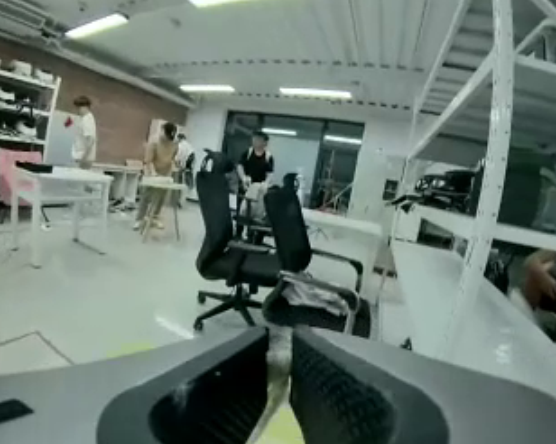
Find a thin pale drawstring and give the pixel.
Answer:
[277,345]

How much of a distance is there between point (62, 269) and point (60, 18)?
377.5cm

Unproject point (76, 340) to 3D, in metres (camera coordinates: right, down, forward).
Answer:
(-1.123, 0.684, 1.294)

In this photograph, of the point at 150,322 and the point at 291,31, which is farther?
the point at 291,31

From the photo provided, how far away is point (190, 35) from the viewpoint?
3357 millimetres

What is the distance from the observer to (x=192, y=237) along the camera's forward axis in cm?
382.1

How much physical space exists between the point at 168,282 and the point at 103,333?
87.5 cm

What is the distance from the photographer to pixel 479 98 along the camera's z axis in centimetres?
72.1

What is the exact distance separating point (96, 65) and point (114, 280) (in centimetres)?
417.7

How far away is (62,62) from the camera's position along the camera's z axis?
352.0cm

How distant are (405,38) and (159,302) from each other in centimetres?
363.7

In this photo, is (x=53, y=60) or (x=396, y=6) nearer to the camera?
(x=396, y=6)

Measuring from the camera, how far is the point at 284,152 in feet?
15.769

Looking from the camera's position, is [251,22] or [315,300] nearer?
[315,300]

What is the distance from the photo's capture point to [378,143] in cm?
441.7

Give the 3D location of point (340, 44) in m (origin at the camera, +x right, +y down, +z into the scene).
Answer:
(0.811, -2.295, 3.064)

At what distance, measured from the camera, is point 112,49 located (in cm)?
395.9

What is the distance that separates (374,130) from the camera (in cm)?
440.1
